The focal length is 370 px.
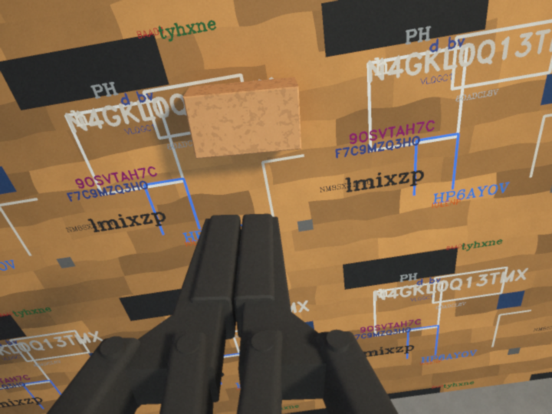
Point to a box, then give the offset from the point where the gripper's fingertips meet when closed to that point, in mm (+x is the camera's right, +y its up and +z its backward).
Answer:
(244,117), offset (-8, 62, -96)

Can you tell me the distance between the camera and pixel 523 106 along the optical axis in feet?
0.818

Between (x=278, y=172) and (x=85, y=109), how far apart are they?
0.134m

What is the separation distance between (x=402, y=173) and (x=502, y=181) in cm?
7.9

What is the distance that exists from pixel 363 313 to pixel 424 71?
218mm

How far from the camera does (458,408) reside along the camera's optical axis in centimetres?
113.4

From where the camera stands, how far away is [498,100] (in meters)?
0.246

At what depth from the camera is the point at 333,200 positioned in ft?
0.921

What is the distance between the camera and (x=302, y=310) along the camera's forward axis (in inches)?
13.37

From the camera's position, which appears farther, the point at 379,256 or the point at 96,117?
the point at 379,256

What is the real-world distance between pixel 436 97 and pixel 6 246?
339 mm

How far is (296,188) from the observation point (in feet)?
0.900

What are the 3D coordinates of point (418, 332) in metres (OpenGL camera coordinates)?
(0.141, -0.124, -0.362)

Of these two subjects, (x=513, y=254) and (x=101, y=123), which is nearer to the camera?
(x=101, y=123)

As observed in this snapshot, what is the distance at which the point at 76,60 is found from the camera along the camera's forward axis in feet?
0.729

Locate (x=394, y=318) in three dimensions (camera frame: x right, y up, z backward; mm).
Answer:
(113, -107, -351)

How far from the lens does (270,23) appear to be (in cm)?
21.7

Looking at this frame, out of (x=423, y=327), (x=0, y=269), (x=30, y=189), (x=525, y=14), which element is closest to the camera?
(x=525, y=14)
